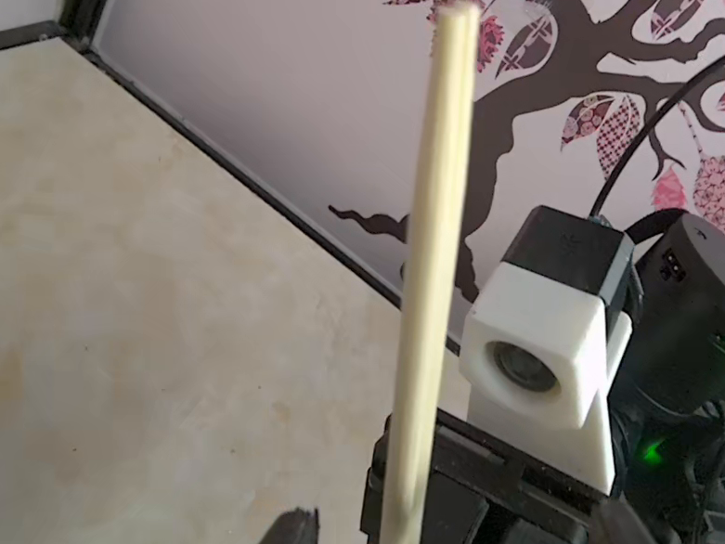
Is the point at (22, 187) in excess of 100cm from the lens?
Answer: No
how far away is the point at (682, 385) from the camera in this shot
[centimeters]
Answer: Roughly 23.3cm.
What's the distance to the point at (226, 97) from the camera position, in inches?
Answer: I'd estimate 32.0in.
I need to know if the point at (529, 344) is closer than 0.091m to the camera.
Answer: No
